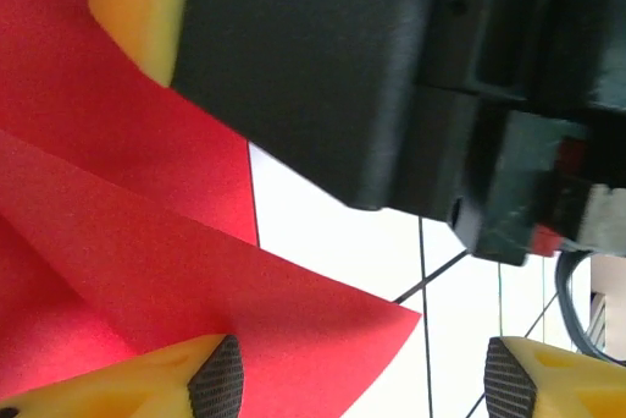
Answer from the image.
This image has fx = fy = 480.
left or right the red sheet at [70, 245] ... Left.
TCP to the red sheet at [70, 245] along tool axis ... 8 mm.
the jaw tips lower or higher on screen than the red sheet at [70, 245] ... Lower.
